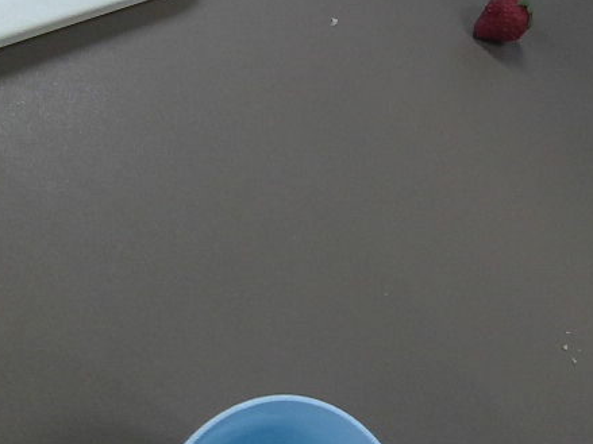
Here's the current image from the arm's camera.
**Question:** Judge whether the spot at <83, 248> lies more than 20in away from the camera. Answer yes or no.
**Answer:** no

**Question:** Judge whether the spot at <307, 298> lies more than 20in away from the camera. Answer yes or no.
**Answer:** no

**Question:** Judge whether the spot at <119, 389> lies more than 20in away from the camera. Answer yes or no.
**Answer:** no

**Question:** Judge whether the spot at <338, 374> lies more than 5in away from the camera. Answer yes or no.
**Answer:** yes

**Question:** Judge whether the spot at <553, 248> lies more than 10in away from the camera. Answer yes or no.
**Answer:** yes

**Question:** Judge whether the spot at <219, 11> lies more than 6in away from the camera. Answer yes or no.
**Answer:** yes

